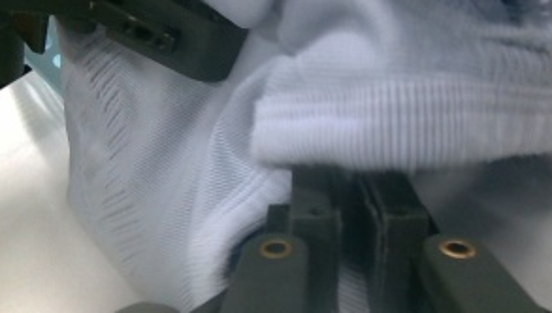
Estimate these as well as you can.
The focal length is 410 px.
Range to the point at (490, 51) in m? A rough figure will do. approximately 0.08 m
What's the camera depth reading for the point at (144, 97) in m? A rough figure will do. approximately 0.15 m
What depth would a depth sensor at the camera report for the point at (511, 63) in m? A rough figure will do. approximately 0.08 m
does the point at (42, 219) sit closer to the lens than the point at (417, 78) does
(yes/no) no
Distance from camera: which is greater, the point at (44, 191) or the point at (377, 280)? the point at (44, 191)
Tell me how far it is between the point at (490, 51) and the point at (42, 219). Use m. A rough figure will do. approximately 0.24 m
